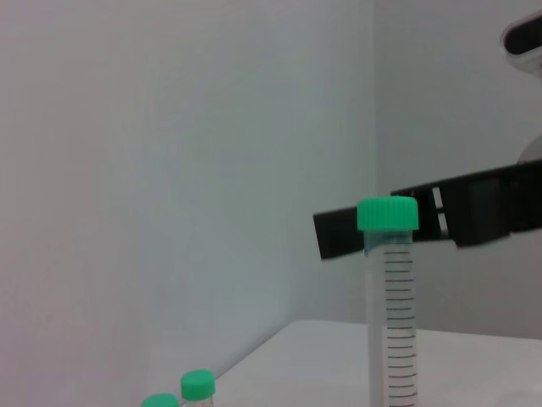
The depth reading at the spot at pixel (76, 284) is 42.0cm.
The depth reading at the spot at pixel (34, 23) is 38.4cm.
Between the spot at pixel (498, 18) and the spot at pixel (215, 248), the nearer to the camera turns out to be the spot at pixel (215, 248).
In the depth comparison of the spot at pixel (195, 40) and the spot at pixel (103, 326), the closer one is the spot at pixel (103, 326).
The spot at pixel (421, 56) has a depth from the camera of 92.1cm.
